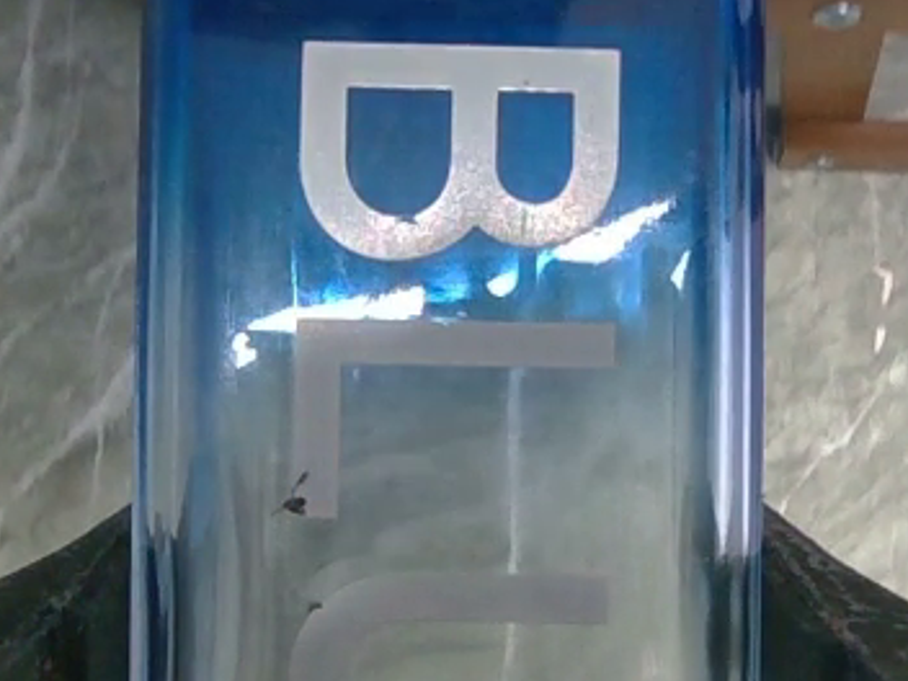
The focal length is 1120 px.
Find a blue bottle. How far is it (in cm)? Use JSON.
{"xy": [452, 207], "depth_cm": 9.9}
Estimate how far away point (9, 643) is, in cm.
8.6
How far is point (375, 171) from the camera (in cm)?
9.9
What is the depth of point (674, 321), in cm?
10.0
